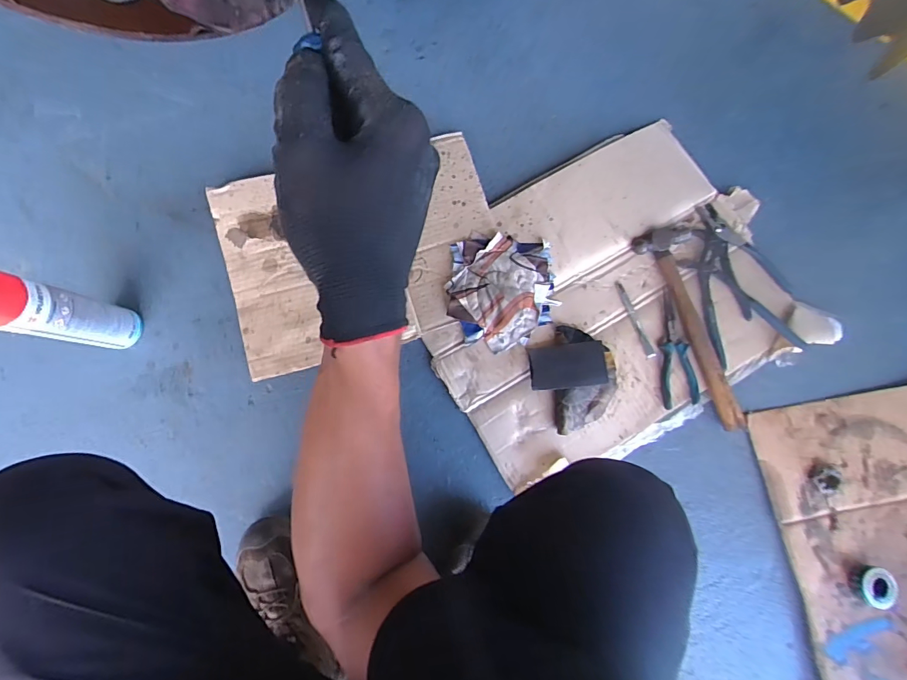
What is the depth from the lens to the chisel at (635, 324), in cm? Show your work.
Edges: (615, 282), (653, 357)
Real size across the line of sight: about 14.3 cm
Size in the image = sqrt((653 - 615)^2 + (357 - 282)^2) = 84 px
Focal length: about 410 px
Distance from the camera = focal length * real size / size in the image = 410 * 14.3 / 84 = 69.8 cm
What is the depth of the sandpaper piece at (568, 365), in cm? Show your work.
Edges: (529, 369), (607, 361)
Real size across the line of sight: about 12.4 cm
Size in the image = sqrt((607 - 529)^2 + (369 - 361)^2) = 78 px
Distance from the camera = focal length * real size / size in the image = 410 * 12.4 / 78 = 65.2 cm
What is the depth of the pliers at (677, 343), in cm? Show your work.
Edges: (667, 291), (693, 405)
Real size across the line of sight: about 19.7 cm
Size in the image = sqrt((693 - 667)^2 + (405 - 291)^2) = 117 px
Distance from the camera = focal length * real size / size in the image = 410 * 19.7 / 117 = 69.0 cm
